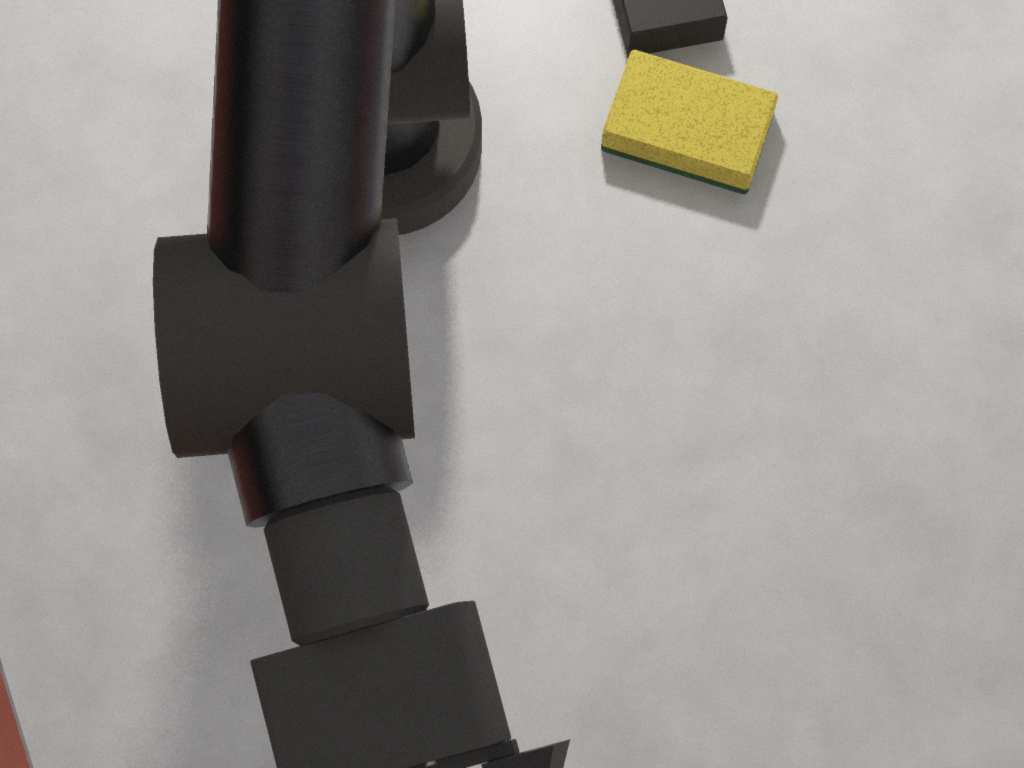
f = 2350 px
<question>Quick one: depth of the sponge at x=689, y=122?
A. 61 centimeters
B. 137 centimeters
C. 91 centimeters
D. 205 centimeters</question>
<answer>B.</answer>
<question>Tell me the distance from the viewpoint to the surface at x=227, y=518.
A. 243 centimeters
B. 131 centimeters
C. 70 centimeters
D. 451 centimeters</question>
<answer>B.</answer>
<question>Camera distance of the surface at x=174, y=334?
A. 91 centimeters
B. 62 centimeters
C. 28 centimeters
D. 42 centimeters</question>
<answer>A.</answer>
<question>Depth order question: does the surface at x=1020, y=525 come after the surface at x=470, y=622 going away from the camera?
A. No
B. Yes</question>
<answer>B.</answer>
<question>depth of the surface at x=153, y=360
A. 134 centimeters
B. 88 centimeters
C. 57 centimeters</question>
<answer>A.</answer>
